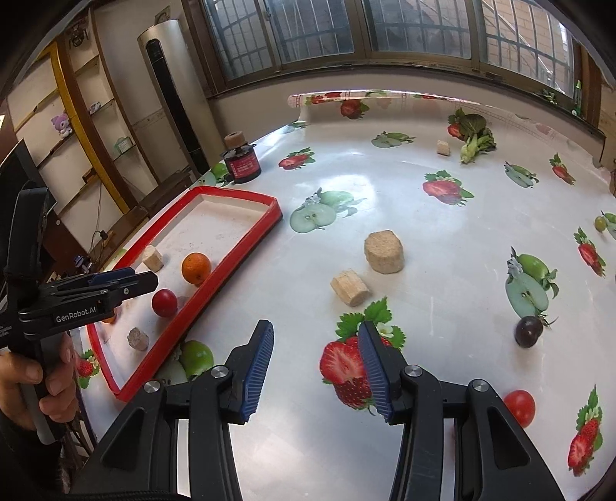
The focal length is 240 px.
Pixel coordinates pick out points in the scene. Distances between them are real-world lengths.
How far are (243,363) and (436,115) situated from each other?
0.58 metres

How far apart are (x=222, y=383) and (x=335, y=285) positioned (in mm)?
142

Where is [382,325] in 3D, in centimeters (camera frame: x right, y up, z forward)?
(5.7, -5.0, 18.8)

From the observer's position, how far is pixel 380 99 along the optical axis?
0.44 metres

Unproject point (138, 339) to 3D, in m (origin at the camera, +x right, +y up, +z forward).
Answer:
(-0.194, -0.082, 0.200)

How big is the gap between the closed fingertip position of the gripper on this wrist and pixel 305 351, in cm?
6.8

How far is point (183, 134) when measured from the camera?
1.48 meters

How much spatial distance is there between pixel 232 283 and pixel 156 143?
2163 mm

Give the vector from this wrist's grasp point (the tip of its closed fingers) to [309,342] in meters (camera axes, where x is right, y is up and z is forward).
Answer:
(-0.005, -0.028, 0.062)

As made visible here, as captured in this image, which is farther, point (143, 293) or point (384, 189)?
point (384, 189)

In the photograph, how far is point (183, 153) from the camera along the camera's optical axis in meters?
1.80

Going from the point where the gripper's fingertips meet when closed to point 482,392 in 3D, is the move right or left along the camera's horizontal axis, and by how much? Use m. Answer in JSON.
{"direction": "right", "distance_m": 0.058}

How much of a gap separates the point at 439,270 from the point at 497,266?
2.79 inches

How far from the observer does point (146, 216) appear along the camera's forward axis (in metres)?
1.44

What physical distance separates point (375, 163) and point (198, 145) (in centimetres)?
181.0

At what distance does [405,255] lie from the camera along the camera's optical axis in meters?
0.23

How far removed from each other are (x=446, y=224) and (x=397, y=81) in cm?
116.2

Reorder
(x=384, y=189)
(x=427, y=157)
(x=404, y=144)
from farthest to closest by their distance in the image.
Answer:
(x=404, y=144) → (x=427, y=157) → (x=384, y=189)

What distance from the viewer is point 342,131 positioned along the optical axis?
0.48 meters

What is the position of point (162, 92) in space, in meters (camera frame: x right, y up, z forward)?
(-1.159, 1.319, 1.162)

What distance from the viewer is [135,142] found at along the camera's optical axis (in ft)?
4.32

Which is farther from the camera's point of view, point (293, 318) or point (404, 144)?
point (404, 144)

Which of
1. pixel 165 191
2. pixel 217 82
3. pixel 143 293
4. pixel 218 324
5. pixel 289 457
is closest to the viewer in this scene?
pixel 289 457

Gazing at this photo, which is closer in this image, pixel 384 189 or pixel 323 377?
pixel 323 377

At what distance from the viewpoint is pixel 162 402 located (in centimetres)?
5.7

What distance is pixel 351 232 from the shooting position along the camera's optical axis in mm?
264

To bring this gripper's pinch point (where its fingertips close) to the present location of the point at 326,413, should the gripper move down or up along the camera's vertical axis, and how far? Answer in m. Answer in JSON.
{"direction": "down", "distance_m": 0.073}
